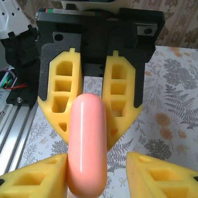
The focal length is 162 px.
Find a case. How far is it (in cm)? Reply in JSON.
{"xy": [87, 140], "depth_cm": 8.2}
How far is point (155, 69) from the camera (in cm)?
54.5
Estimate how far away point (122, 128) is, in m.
0.104
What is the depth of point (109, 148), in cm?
10.3
